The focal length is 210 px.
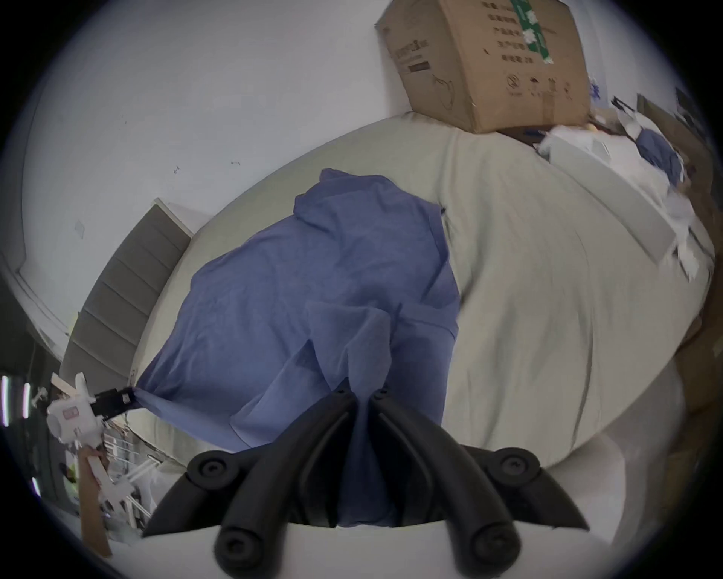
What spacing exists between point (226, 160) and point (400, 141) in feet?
3.100

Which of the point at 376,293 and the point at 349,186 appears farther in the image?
the point at 349,186

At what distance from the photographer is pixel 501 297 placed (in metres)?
0.176

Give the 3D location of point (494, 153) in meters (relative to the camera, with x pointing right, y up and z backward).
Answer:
(0.269, 0.276, -0.321)

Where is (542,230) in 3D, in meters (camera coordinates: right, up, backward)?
(0.219, 0.071, -0.192)

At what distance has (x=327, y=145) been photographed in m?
0.823

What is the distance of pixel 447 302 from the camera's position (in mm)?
192

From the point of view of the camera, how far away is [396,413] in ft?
0.232

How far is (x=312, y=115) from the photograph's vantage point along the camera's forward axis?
2.575ft

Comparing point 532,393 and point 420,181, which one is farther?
point 420,181

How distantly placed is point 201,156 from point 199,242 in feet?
1.657

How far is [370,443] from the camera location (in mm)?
82

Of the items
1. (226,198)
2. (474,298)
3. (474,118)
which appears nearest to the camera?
(474,298)

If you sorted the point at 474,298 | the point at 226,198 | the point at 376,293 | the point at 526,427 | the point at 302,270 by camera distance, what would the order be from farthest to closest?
the point at 226,198 → the point at 302,270 → the point at 376,293 → the point at 474,298 → the point at 526,427

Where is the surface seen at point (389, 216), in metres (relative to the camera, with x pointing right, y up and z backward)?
(0.040, 0.102, -0.286)

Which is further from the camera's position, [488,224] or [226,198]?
[226,198]

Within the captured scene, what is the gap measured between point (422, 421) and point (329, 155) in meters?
0.829

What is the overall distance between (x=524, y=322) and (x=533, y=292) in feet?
0.115

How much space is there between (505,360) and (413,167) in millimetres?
384

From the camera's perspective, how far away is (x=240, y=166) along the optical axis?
2.976ft

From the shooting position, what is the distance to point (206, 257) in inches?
24.14

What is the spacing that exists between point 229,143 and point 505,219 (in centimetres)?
123.1

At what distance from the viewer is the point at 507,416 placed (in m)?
0.120
